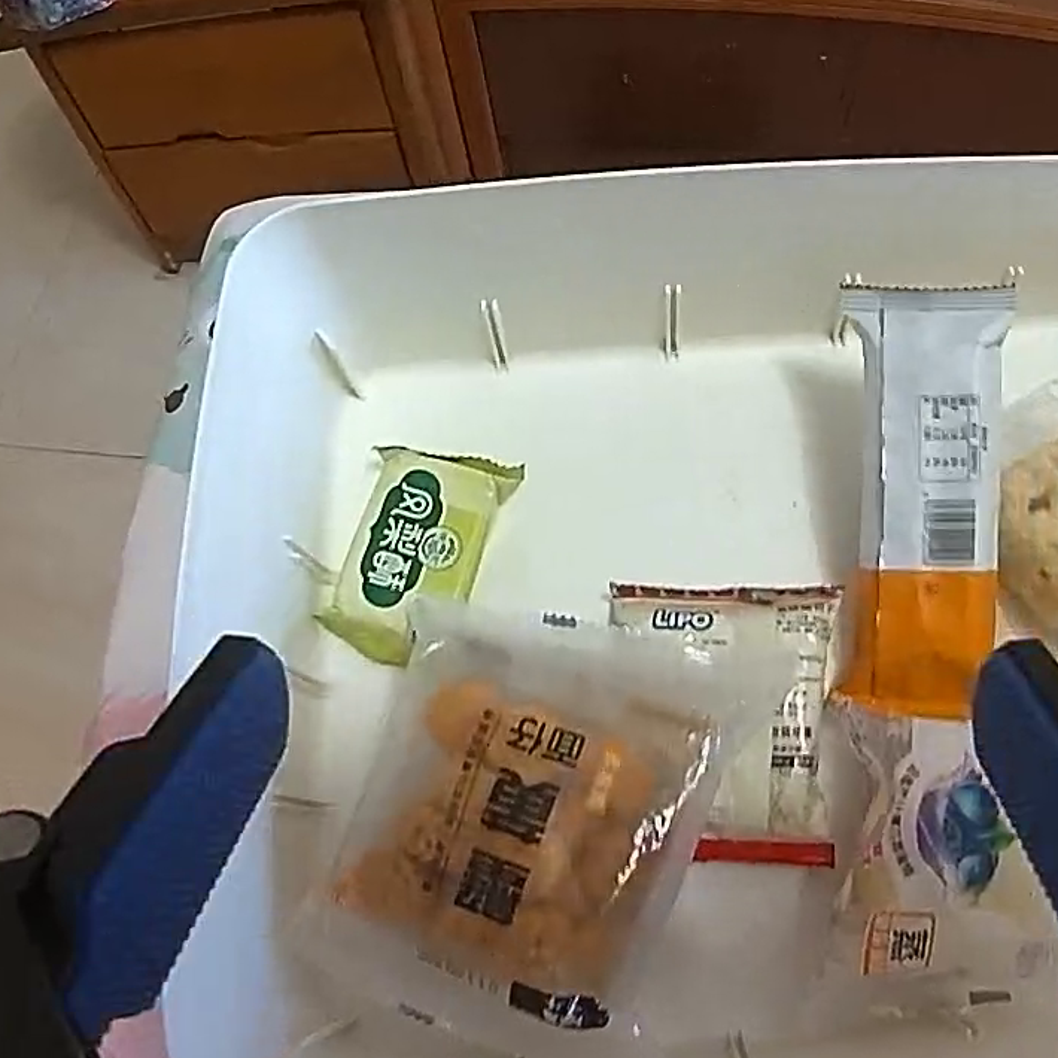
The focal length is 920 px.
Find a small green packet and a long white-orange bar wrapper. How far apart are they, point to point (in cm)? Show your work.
Small green packet: at (422, 547), depth ≈ 26.9 cm
Long white-orange bar wrapper: at (929, 495), depth ≈ 24.9 cm
Offset in the image plane ≈ 14.8 cm
Depth offset = 26.9 − 24.9 = 2.0 cm
Total distance = √(offset in the image plane² + depth offset²) = √(14.8² + 2.0²) = 14.9 cm
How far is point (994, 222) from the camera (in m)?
0.267
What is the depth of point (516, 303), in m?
0.288
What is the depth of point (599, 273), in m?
0.280
